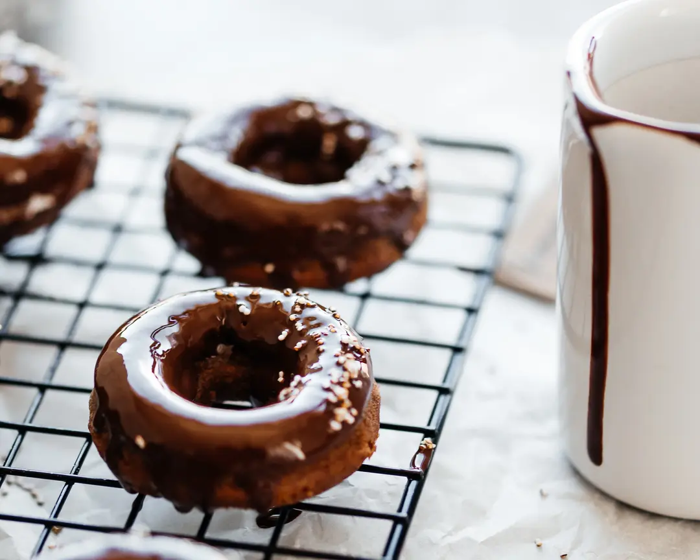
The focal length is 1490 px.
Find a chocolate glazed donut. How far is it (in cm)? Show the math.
Position in the image: (234, 368)
Edge pixels: (92, 404), (377, 395)
Apparent size = √((377 - 92)² + (404 - 395)²) = 285 px
True size ≈ 7.9 cm
Depth = focal length × true size / apparent size = 1490 × 7.9 / 285 = 41.3 cm
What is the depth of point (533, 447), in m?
0.473
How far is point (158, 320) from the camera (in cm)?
43.0
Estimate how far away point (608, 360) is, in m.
0.421
